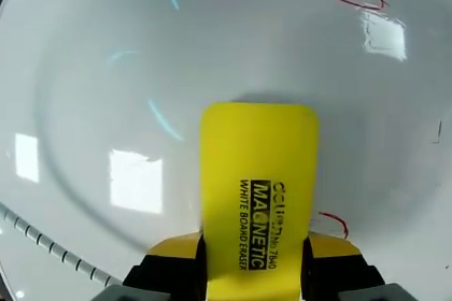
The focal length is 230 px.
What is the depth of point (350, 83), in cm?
12.1
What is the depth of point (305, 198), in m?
0.089
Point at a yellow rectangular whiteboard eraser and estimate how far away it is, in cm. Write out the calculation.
Pixel: (258, 147)
Opposite edges: (202, 206), (311, 206)
Apparent span = 311 − 202 = 109 px
Real span ≈ 4.4 cm
Depth = focal length × real span / apparent span = 230 × 4.4 / 109 = 9.3 cm
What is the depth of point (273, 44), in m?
0.118
